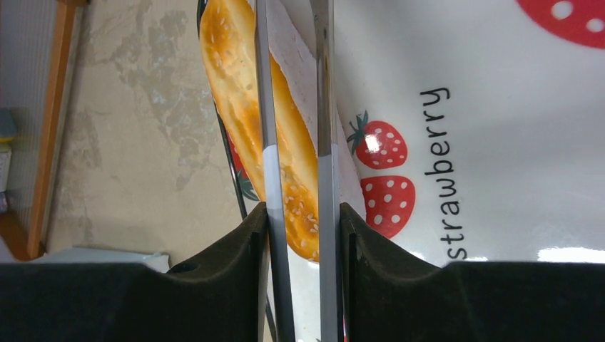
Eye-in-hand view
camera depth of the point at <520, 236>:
17 centimetres
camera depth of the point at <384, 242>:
9 centimetres
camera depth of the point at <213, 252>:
9 centimetres
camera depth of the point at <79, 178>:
43 centimetres
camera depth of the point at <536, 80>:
15 centimetres
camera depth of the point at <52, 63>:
35 centimetres
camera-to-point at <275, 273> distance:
12 centimetres
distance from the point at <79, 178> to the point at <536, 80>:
53 centimetres
